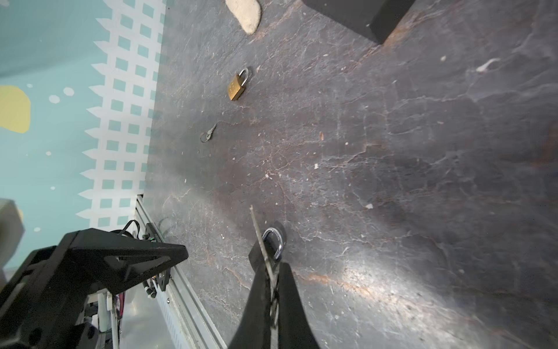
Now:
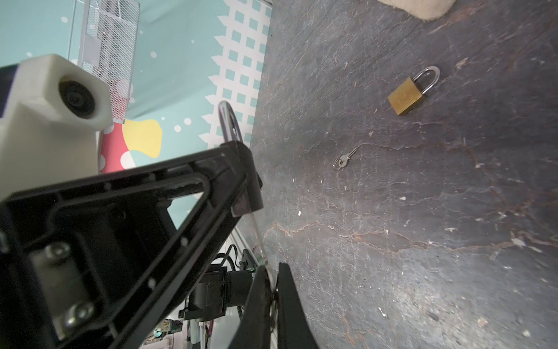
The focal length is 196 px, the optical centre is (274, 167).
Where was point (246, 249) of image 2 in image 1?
[149, 223]
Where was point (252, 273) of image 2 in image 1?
[152, 241]
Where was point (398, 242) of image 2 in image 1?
[230, 188]
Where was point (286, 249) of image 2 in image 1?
[177, 213]
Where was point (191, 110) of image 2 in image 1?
[72, 79]
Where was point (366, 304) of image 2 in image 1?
[216, 235]
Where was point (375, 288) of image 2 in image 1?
[220, 222]
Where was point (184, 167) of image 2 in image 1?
moved
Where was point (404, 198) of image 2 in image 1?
[234, 158]
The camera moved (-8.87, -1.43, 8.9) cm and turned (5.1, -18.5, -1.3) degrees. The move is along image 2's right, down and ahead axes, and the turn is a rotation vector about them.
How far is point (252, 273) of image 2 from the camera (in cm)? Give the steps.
Same point in image 1: (152, 241)
Lens distortion: small, but non-square pixels can throw off triangulation
Depth ≈ 44.4 cm
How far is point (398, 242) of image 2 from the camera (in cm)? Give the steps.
Same point in image 1: (230, 188)
Lens distortion: small
Without the rotation = (230, 188) rotated by (-5.1, 18.5, 1.3) degrees = (293, 205)
Disparity in x = 293 − 398 = -105 px
Pixels from centre = 293 − 274 = 19 px
Depth = (focal length × move right − pixels from centre × move ahead) / disparity = (196 × (-8.87) − 19 × 8.9) / (-105) = (-1738.52 − 169.1) / (-105) = -1907.62 / (-105) = 18.2 cm
